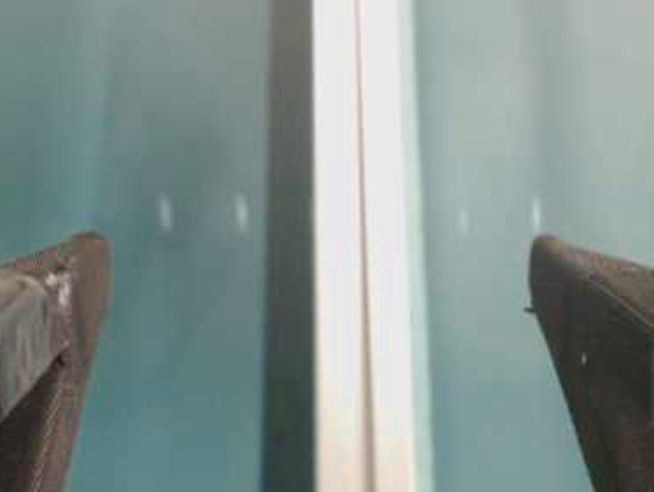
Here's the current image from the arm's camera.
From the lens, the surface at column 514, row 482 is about 397 millimeters away.
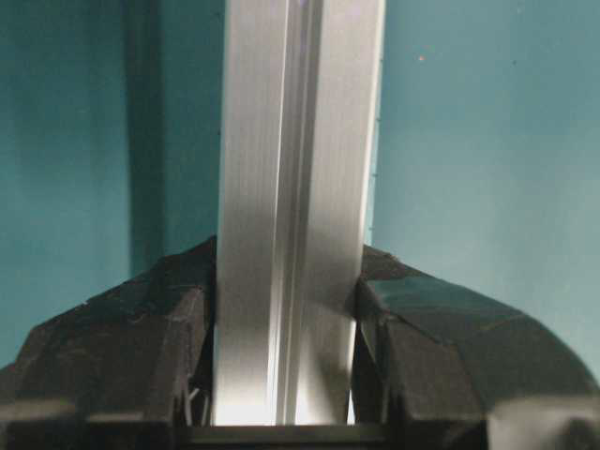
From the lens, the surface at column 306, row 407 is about 125 millimeters away.
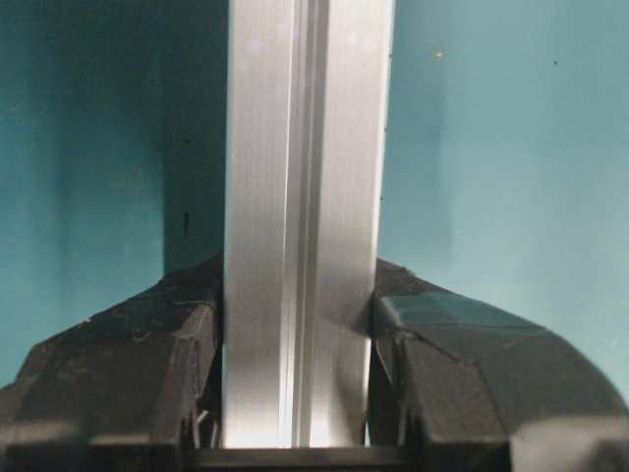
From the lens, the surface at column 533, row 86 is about 168 millimeters away.
